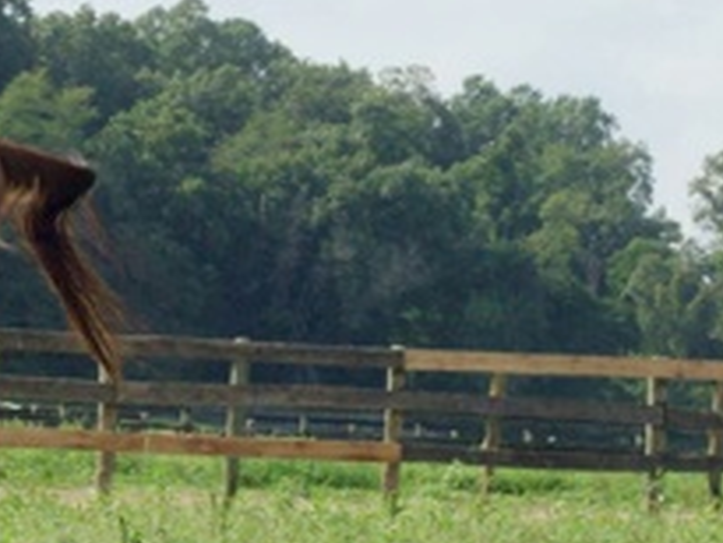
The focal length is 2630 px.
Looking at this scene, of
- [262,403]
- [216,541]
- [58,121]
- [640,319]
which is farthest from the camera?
[640,319]

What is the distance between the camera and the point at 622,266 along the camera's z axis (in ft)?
253

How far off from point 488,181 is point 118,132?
16.7 m

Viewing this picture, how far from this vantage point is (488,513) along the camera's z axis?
14450 millimetres

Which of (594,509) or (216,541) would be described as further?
(594,509)

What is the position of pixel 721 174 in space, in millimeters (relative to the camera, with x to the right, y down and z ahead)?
(10513, -2879, 78986)

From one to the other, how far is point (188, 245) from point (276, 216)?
2.82 m

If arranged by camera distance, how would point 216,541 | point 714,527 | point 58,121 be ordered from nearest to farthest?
point 216,541 → point 714,527 → point 58,121

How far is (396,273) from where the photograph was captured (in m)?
61.6

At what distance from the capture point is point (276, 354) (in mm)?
18862

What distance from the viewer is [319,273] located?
200 feet

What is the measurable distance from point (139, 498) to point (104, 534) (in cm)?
482

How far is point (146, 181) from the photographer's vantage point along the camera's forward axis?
58.7 meters

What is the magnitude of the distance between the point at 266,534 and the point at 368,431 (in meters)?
21.7

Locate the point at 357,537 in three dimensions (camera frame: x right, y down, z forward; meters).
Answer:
(-0.02, 1.15, 11.53)

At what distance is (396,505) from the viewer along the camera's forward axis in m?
15.4

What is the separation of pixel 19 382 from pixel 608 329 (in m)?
51.7

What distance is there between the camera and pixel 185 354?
18226 millimetres

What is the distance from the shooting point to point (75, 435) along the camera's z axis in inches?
680

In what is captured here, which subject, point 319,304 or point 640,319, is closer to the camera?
point 319,304

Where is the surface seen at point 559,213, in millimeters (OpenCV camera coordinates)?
(5912, -1770, 80473)

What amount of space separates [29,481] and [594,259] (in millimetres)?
62341

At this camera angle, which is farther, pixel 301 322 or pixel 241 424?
pixel 301 322
